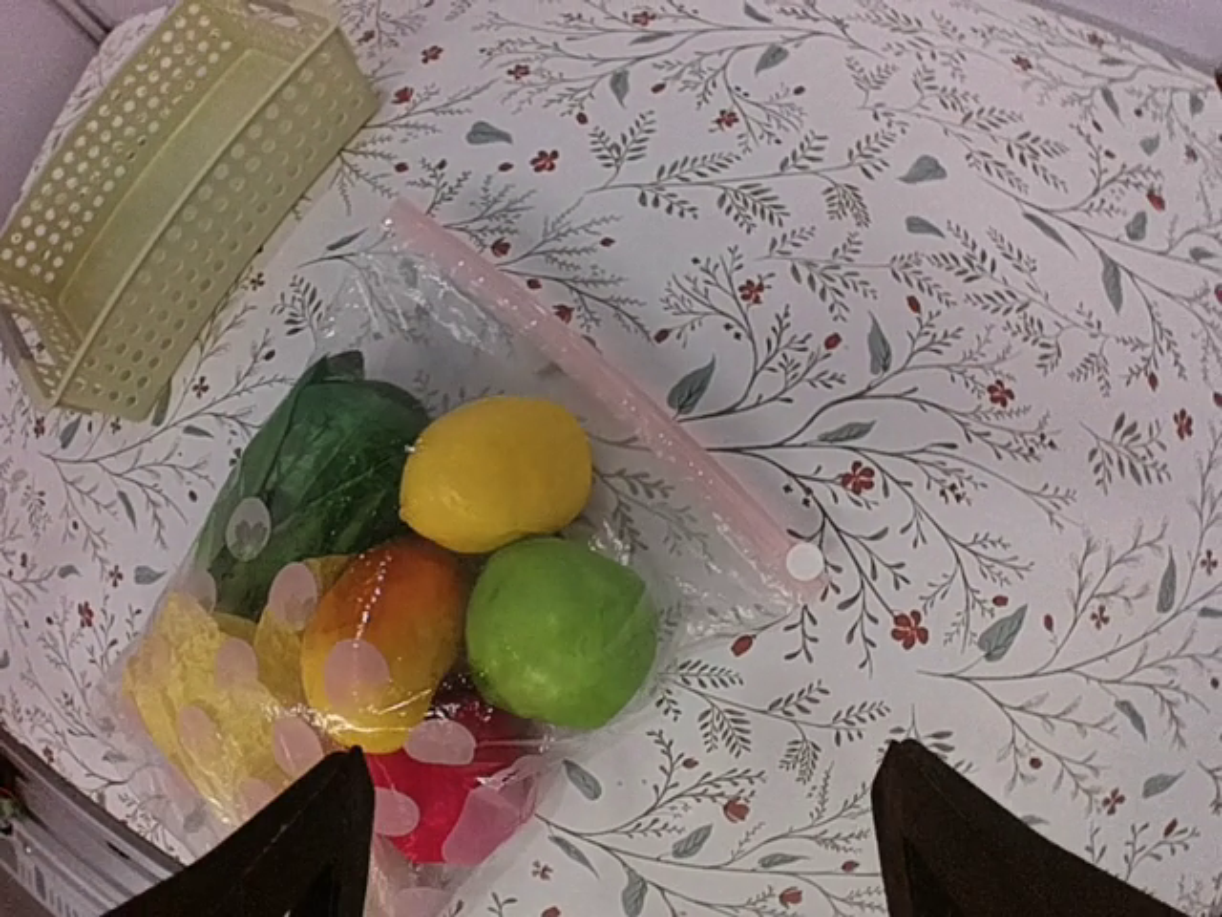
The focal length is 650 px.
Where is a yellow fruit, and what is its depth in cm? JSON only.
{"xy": [499, 472], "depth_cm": 24.5}
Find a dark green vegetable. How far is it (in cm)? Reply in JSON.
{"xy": [325, 459], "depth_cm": 24.0}
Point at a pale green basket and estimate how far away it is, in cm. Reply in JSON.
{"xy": [231, 109], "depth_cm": 39.8}
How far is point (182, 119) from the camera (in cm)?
40.4
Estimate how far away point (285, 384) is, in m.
0.342
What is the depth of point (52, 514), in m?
0.356
